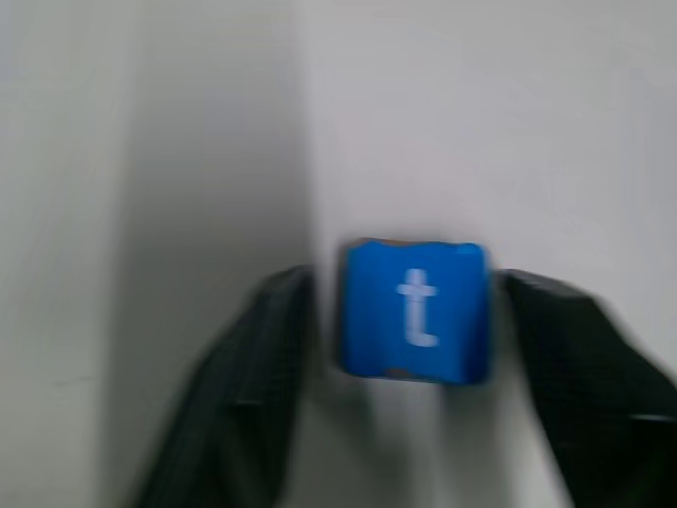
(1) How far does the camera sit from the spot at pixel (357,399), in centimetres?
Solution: About 10.1 cm from the camera.
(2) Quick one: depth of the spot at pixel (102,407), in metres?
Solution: Depth: 0.106 m.
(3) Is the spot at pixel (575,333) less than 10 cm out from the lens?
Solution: yes
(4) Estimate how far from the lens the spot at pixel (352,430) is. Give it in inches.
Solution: 3.9 in, roughly.
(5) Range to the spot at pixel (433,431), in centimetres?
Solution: Its depth is about 9.9 cm.
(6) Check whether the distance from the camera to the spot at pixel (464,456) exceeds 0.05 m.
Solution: yes
